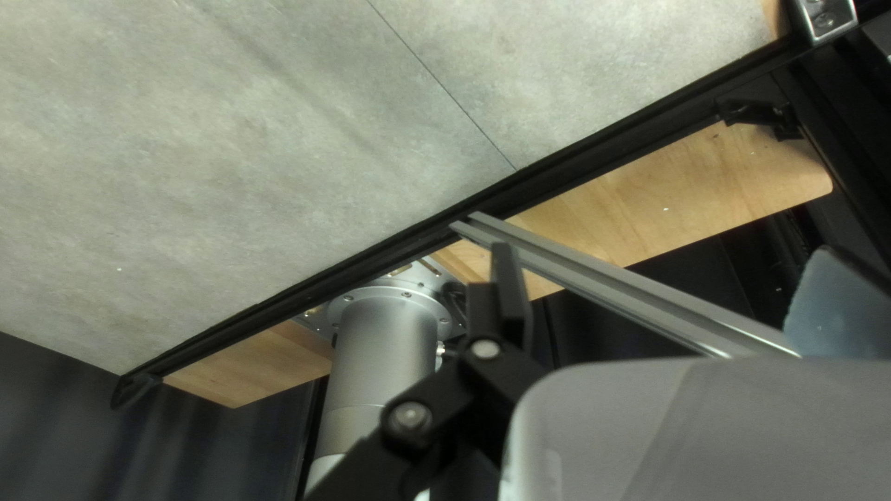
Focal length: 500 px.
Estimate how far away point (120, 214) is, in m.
0.41
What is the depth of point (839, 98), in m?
0.24
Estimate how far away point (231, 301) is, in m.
0.51
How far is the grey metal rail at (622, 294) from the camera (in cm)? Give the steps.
Physical span ~ 2.2 cm
Endpoints: (616, 312), (632, 272)
Span in the image = sqrt((632 - 616)**2 + (312 - 272)**2) = 43 px
Depth = focal length * physical span / span in the image = 500 * 2.2 / 43 = 25.6 cm
